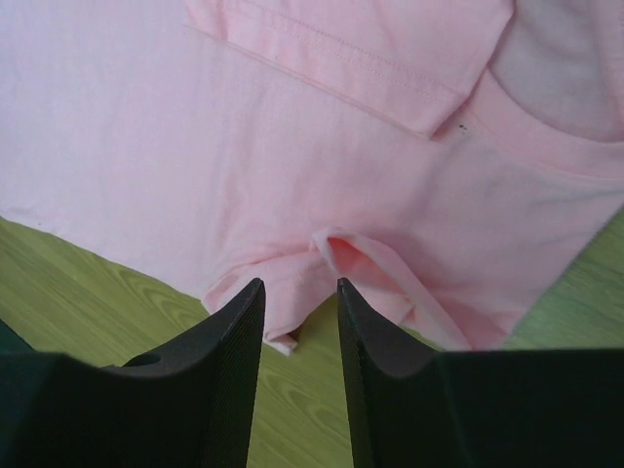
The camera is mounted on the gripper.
How far apart sideways are the gripper tips and the pink t-shirt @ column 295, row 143, and in what direction? I need it in centimeters. Return JSON. Count left as positive. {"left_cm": 0.4}
From the fingertips, how far forward (along the gripper axis) is the pink t-shirt? I need it in centimeters. Return JSON. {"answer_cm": 10.0}
